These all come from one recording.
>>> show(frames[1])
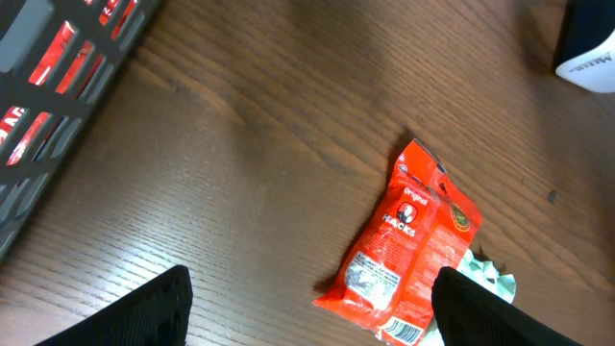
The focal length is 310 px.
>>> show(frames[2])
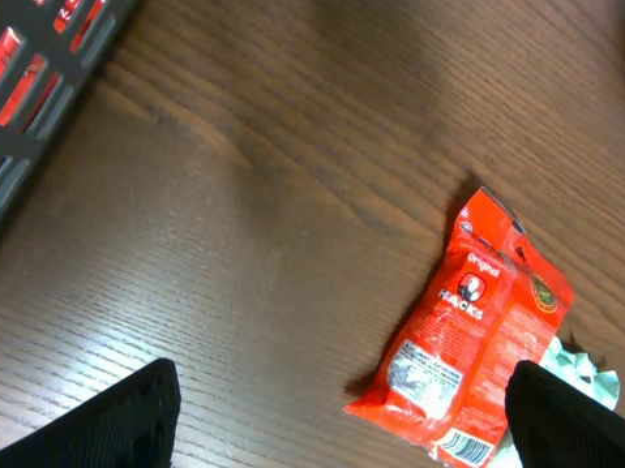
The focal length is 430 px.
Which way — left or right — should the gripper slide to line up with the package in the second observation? left
